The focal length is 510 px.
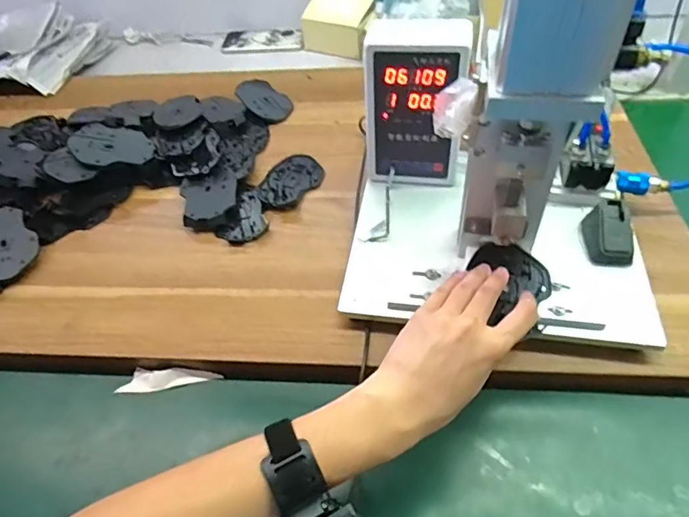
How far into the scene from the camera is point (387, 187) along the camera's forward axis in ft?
2.097

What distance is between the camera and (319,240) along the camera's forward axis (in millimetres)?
619

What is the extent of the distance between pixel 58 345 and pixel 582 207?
597mm

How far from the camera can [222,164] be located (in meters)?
0.704

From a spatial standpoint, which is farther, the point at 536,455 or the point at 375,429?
the point at 536,455

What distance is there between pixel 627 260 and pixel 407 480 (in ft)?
1.030

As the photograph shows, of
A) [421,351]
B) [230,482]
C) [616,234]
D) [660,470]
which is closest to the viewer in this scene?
[230,482]

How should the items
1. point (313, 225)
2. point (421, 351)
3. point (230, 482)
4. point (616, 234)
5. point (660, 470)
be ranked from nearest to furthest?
point (230, 482)
point (421, 351)
point (660, 470)
point (616, 234)
point (313, 225)

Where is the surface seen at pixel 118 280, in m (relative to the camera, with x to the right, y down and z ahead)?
(-0.276, 0.027, 0.612)

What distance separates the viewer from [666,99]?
84.2 cm

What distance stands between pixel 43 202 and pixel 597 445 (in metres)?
0.714

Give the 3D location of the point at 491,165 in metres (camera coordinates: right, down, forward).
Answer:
(0.126, -0.080, 0.442)

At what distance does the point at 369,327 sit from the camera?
52.5cm

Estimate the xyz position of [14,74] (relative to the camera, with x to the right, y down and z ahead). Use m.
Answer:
(-0.599, -0.334, 0.904)

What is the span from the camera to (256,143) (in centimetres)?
76.8

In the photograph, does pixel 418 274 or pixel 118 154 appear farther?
pixel 118 154

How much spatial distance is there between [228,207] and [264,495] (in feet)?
1.302

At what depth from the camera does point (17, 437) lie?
50.5cm

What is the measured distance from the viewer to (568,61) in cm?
31.3

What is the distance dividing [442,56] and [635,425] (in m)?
0.400

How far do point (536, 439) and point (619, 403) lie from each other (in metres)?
0.091

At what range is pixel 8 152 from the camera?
0.755m

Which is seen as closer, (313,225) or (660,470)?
(660,470)
